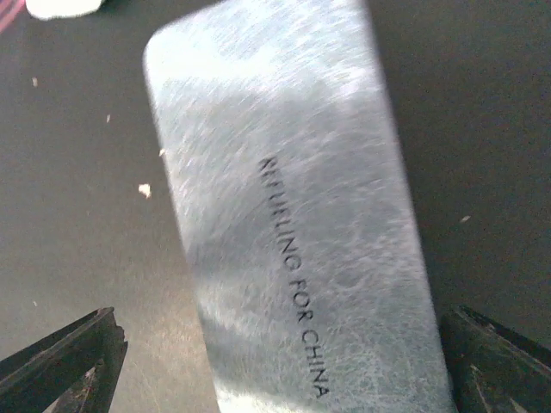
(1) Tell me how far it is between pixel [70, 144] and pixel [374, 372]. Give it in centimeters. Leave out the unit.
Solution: 15.4
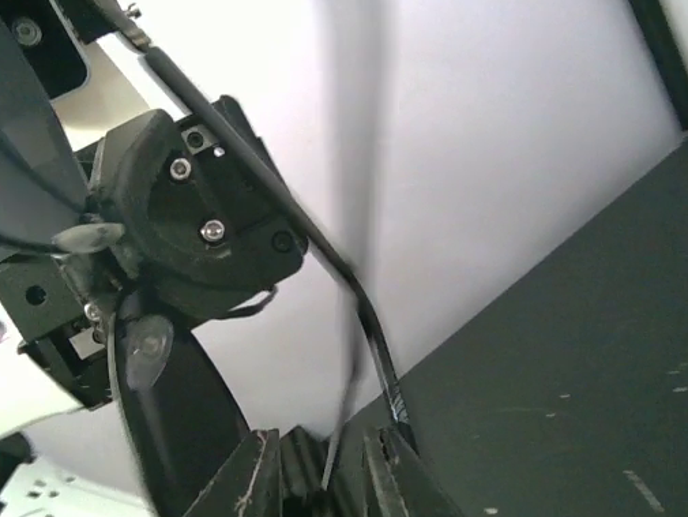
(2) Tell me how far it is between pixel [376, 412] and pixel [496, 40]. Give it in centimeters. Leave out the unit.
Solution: 49.7
